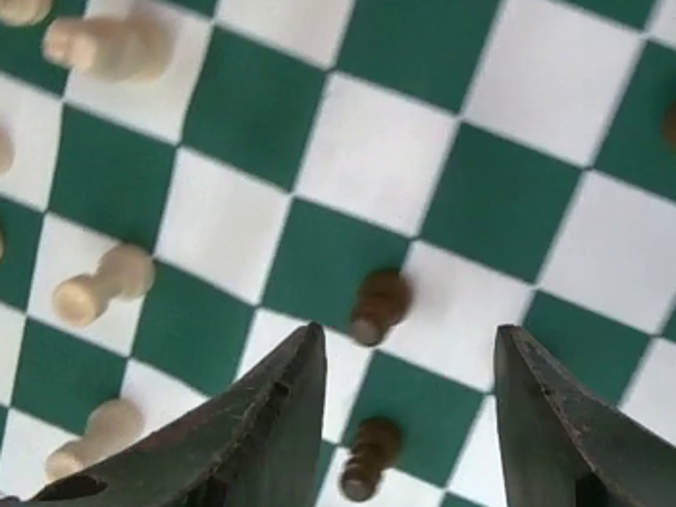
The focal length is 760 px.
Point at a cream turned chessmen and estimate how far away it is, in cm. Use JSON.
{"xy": [124, 276], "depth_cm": 22.2}
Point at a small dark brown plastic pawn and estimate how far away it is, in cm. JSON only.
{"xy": [380, 436], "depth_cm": 22.8}
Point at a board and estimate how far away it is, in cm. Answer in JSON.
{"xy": [440, 54], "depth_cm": 20.1}
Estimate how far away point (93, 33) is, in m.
0.18
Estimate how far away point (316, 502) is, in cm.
24.7
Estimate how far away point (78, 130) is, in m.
0.22
